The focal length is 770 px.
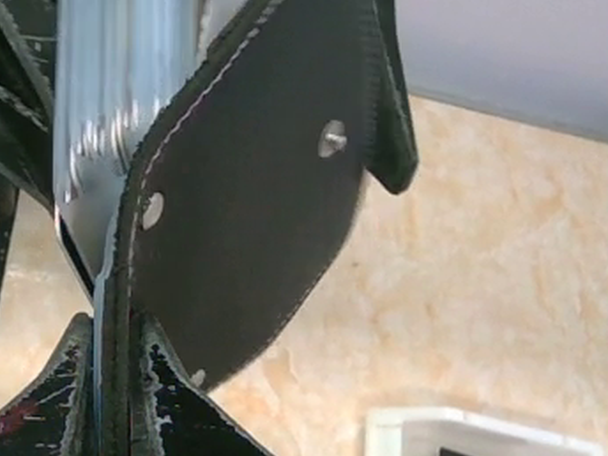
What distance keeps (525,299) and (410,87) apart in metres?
0.267

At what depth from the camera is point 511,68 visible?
2.956 feet

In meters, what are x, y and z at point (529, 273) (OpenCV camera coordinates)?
(0.218, 0.045, 0.826)

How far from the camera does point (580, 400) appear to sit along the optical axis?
788 millimetres

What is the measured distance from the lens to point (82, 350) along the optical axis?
11.4cm

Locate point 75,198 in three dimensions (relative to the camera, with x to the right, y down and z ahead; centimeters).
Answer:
(-4.7, -0.6, 15.1)

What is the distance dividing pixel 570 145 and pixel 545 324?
0.749 feet

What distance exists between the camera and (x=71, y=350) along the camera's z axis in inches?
4.52

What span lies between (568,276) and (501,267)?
8.0cm

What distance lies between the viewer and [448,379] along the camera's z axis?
735 mm

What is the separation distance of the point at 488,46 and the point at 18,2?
0.763m

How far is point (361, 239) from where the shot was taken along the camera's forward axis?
757mm

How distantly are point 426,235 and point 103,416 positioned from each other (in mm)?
705

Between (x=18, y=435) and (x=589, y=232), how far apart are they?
0.867 m

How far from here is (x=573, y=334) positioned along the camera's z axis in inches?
32.19

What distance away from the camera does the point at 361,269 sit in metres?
0.743

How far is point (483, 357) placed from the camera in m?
0.761

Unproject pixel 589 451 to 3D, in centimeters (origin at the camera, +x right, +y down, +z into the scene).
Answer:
(22.1, 17.8, 66.8)
